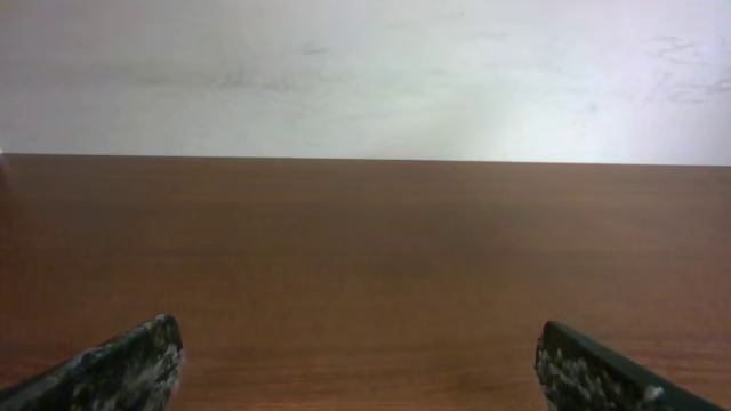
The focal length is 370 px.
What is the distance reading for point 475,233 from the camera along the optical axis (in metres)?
0.449

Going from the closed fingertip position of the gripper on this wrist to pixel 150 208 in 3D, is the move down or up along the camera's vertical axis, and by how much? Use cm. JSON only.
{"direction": "up", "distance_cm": 3.1}

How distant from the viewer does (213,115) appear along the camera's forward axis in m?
0.586

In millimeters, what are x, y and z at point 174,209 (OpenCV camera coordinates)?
(-244, 4, 469)

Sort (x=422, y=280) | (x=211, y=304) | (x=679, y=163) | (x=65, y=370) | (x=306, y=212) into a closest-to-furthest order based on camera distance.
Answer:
(x=65, y=370) → (x=211, y=304) → (x=422, y=280) → (x=306, y=212) → (x=679, y=163)

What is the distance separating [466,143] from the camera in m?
0.625

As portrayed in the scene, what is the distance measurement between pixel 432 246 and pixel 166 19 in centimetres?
48.1

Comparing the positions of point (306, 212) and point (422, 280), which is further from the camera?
point (306, 212)

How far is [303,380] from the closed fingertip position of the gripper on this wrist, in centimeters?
20.4

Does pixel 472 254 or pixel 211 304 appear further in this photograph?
pixel 472 254

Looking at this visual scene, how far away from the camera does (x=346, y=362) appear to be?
285 mm

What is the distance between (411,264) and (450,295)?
5.6 cm

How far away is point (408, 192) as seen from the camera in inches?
21.02

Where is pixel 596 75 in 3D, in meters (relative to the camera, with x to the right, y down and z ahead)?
(0.361, -0.204, 0.576)

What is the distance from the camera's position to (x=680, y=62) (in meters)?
0.570

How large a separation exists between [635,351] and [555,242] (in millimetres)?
154

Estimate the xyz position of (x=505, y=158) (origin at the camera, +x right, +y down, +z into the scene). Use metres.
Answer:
(0.240, -0.083, 0.640)

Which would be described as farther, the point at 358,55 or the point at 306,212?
the point at 358,55

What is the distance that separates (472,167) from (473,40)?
19.5 cm

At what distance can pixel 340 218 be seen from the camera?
46.6 cm

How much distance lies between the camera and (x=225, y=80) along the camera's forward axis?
56.1 centimetres

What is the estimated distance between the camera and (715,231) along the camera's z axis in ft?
1.546

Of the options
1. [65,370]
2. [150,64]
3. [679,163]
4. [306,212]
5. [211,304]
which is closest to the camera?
[65,370]

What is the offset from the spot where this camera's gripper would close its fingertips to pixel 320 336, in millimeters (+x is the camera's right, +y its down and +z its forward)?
(-37, 74, 211)

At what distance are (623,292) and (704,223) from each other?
0.238 m

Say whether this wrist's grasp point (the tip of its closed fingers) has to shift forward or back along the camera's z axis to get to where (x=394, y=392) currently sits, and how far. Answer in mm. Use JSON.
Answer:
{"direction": "forward", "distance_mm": 170}

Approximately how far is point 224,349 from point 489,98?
0.514 m
